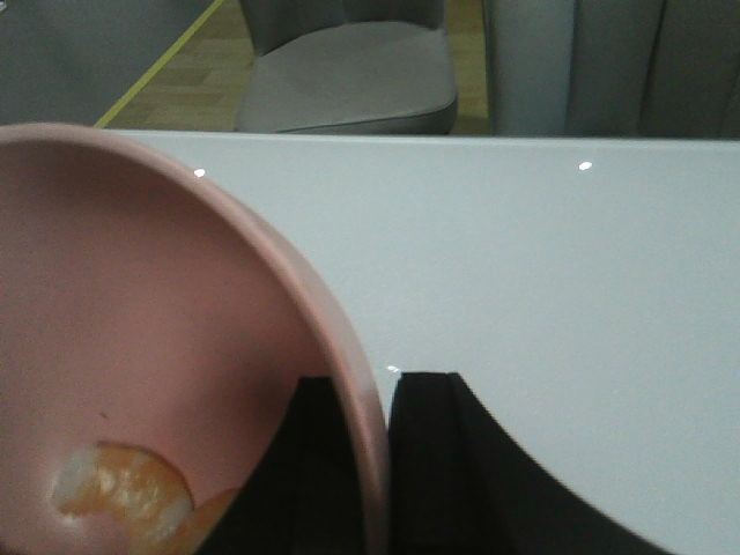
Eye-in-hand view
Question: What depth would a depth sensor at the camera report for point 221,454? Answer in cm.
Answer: 14.8 cm

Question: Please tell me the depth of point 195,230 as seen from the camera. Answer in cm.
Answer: 12.5 cm

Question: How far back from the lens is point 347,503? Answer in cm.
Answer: 8.0 cm

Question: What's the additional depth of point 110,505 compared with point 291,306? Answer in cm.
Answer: 2.6 cm

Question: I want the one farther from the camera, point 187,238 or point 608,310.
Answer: point 608,310

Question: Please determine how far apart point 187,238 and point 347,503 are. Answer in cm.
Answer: 7.2 cm

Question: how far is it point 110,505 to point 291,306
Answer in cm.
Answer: 7.8 cm

